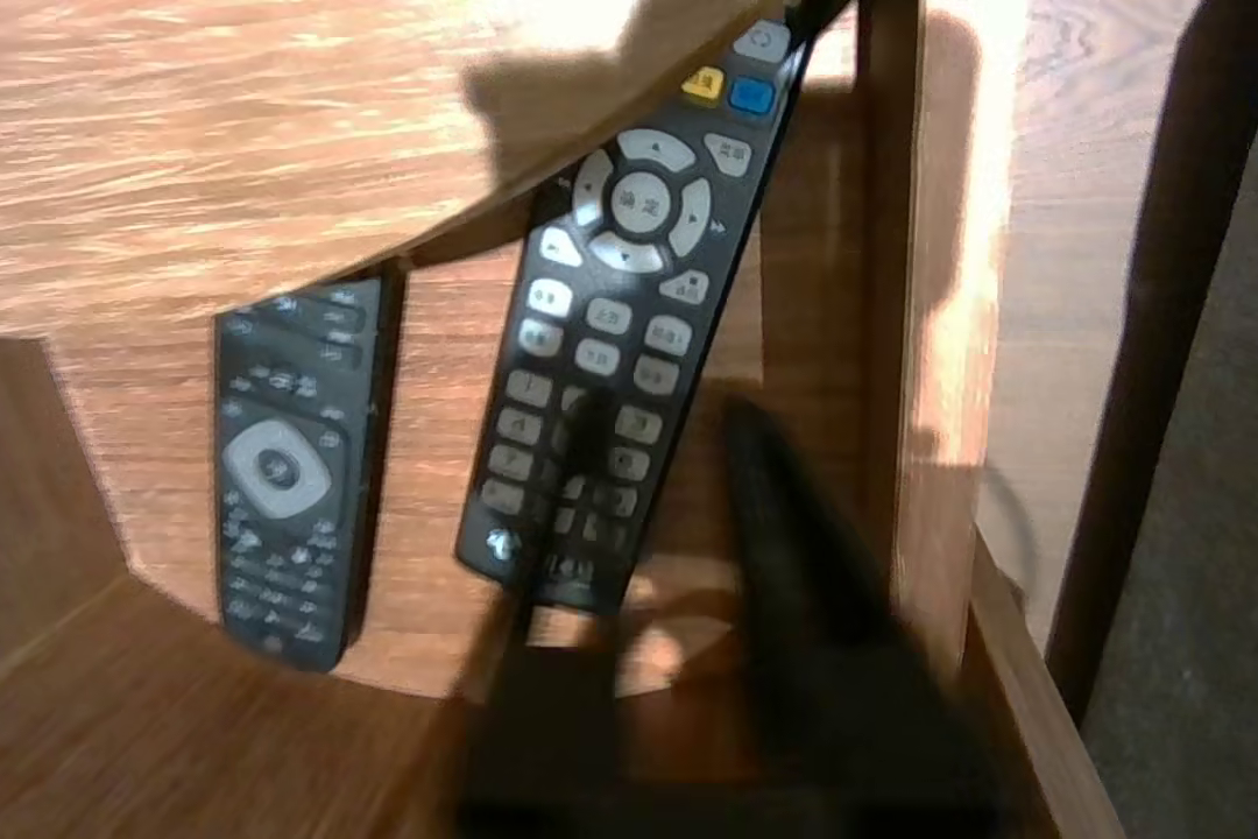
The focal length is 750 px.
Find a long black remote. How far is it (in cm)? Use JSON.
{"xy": [305, 345], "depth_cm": 19.8}
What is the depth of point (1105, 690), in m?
0.554
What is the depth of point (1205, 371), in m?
0.452
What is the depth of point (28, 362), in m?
0.234
